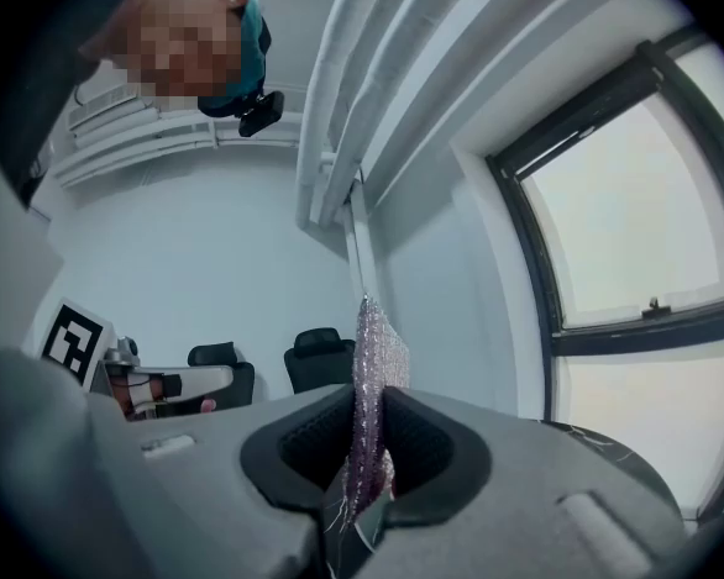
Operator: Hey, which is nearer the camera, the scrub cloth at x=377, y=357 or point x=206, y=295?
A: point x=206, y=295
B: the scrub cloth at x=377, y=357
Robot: B: the scrub cloth at x=377, y=357
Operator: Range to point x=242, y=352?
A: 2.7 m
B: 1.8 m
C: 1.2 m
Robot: C: 1.2 m
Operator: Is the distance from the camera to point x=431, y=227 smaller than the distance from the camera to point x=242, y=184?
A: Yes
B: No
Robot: A: Yes
